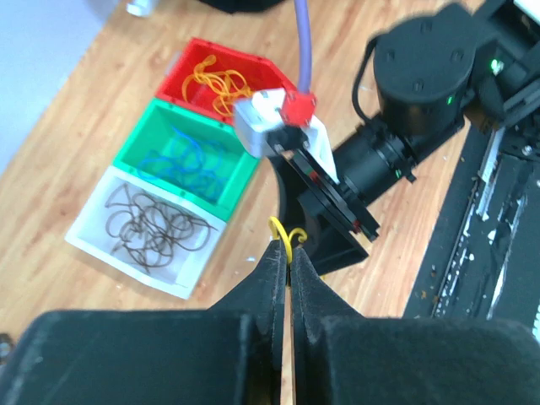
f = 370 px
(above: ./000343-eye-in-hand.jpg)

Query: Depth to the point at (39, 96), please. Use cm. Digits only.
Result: 67.0
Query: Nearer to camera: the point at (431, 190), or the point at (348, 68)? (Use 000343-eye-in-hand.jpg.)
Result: point at (431, 190)
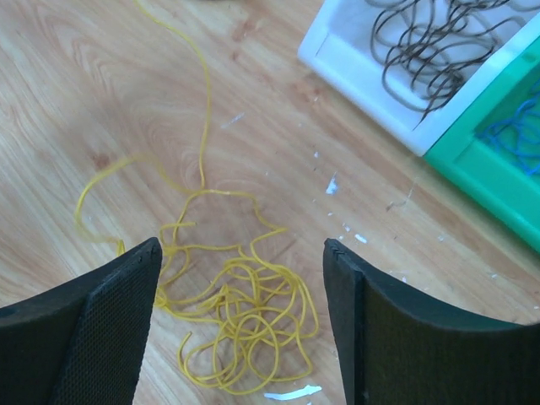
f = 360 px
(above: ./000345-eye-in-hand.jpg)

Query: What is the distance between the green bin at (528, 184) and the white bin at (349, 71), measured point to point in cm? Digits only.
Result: 13.2
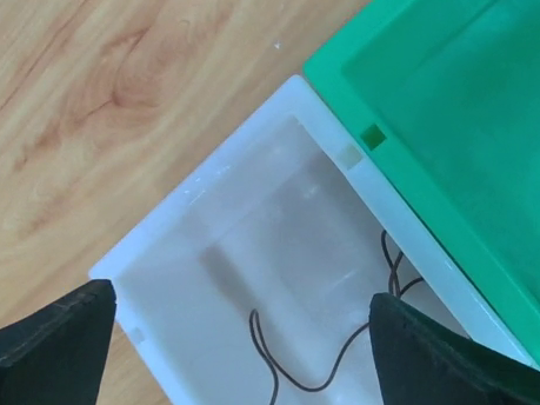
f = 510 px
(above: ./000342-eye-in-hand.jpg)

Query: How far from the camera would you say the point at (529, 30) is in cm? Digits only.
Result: 22.2
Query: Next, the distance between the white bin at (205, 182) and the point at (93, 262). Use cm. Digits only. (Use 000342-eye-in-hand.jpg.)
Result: 14.9
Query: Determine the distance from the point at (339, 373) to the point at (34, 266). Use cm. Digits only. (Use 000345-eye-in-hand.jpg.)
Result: 21.2
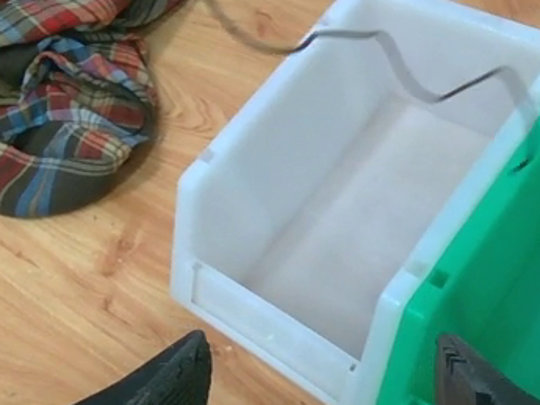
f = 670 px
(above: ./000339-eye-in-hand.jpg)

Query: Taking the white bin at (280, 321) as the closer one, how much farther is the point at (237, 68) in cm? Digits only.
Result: 16.1
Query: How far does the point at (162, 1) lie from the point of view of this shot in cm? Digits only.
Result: 48.1
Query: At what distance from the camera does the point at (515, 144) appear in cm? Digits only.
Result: 26.0
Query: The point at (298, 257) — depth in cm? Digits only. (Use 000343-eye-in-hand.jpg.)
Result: 12.4
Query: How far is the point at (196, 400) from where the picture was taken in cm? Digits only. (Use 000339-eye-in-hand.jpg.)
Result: 13.2
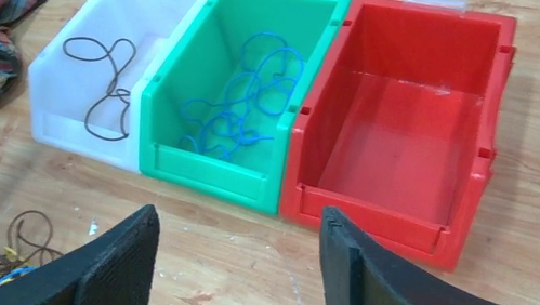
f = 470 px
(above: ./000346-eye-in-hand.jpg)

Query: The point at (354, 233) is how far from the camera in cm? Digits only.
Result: 11.7
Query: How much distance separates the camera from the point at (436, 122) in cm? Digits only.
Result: 38.4
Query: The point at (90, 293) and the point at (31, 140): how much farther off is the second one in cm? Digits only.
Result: 36.6
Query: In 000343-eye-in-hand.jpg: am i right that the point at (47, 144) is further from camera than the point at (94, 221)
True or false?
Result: True.
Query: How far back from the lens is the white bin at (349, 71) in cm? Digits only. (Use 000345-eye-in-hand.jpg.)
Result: 25.5
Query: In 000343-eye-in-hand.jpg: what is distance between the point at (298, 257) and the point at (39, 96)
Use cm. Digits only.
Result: 72.0
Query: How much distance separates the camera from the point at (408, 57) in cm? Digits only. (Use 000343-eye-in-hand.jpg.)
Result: 21.2
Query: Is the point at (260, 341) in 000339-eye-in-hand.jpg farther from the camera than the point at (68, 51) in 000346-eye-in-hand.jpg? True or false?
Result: False.
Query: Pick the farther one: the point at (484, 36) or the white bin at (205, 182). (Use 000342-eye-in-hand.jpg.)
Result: point at (484, 36)
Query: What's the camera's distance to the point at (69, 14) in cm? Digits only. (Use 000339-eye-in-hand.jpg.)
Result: 43.3
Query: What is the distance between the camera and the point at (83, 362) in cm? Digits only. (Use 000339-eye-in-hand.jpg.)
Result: 36.6
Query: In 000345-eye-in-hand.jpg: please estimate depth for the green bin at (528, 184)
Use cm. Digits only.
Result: 21.5
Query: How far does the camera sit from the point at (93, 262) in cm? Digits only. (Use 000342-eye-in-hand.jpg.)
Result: 30.5
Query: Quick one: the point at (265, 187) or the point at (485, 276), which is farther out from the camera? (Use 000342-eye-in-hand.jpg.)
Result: point at (265, 187)
